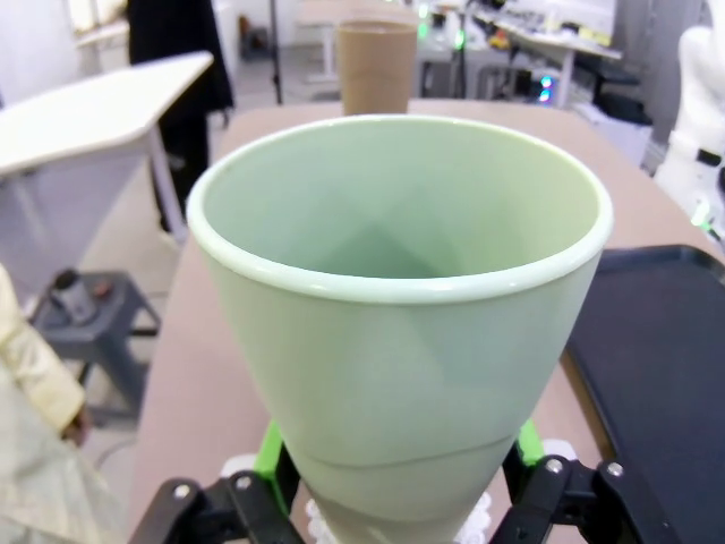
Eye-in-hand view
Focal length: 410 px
The distance from the camera to the spot at [108, 263] is 165.4 cm.
The camera is separated from the spot at [646, 205] by 42.3 cm.
The real-world distance between the spot at [574, 494] and the spot at [407, 423] is approximately 5.4 cm.
The nearer to the camera, of the spot at [487, 86] and the spot at [407, 423], is the spot at [407, 423].
From where the picture was taken, the spot at [403, 187] is about 11.6 cm away.
